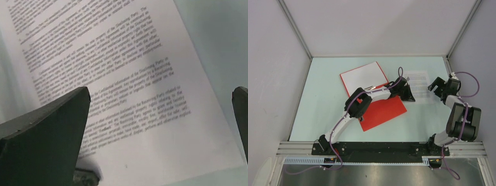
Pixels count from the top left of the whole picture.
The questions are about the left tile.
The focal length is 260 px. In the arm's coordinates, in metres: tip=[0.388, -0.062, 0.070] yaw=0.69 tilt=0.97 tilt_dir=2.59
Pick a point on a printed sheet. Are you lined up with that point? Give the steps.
Printed sheet: at (95, 38)
Spot straight below the gripper: (194, 77)
Error right in the image ≈ -0.104 m
Error up in the image ≈ 0.038 m
Image right, in the arm's axes = (cos(yaw), sin(yaw)) = (cos(0.69), sin(0.69)) = (0.771, 0.637)
Image up, in the arm's axes = (-sin(yaw), cos(yaw)) = (-0.637, 0.771)
Move = error right × image right + error up × image up = -0.104 × (0.771, 0.637) + 0.038 × (-0.637, 0.771) = (-0.104, -0.037) m
New position = tip + move = (0.388, -0.062) + (-0.104, -0.037) = (0.284, -0.099) m
Distance to move = √((-0.104)² + (-0.037)²) = 0.110 m
Lined up (within 0.02 m)? 0.110 ≥ 0.02, so no
